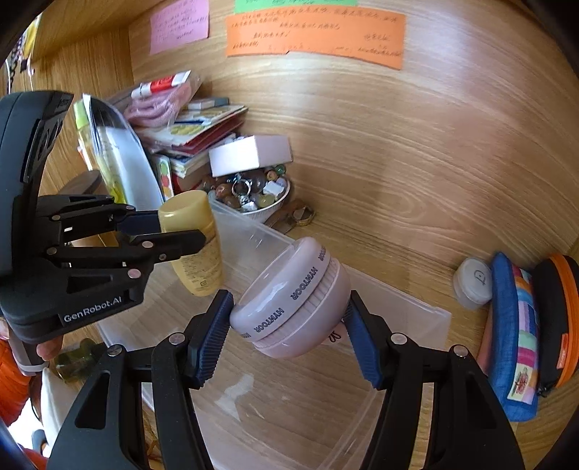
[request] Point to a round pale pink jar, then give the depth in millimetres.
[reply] 293,300, 85 millimetres
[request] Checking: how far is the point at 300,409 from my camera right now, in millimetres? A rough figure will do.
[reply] The range from the camera to the point at 300,409 is 149 millimetres.
